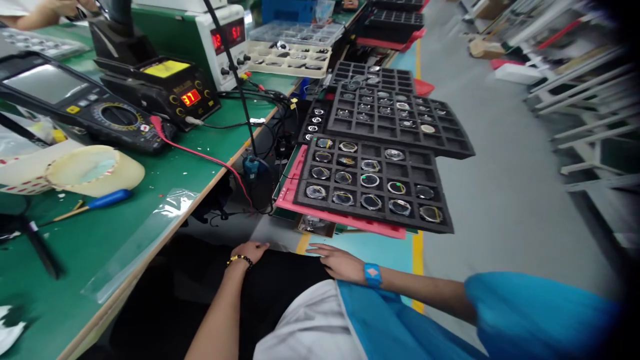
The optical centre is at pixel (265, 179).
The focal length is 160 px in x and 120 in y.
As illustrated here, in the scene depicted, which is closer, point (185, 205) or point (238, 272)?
point (185, 205)

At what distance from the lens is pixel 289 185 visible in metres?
0.490

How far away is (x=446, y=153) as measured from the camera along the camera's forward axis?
0.479 m

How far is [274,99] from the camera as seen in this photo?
0.357 meters

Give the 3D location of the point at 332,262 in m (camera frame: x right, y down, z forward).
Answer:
(0.162, 0.268, 0.379)

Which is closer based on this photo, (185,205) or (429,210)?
(185,205)

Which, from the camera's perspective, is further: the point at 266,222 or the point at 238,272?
the point at 266,222

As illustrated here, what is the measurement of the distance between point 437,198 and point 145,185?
653 millimetres

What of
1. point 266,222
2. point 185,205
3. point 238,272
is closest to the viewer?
point 185,205

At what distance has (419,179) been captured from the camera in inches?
17.28

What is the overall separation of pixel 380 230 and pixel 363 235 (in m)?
0.592

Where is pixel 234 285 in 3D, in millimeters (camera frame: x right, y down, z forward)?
(-68, 308, 340)

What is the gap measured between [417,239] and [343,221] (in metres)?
0.956

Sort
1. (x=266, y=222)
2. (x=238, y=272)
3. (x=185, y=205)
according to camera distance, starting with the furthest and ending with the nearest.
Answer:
(x=266, y=222) → (x=238, y=272) → (x=185, y=205)

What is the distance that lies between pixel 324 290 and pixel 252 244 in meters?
0.225

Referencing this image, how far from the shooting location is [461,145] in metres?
0.500

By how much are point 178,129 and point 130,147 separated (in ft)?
0.292

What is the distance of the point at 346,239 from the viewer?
0.906 m

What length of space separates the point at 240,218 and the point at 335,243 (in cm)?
59.3

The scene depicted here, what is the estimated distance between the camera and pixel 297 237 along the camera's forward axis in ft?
2.939

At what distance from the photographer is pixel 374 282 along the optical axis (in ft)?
1.039

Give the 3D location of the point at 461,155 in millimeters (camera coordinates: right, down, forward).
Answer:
(597, -99, 474)

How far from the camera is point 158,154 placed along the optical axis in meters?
0.276
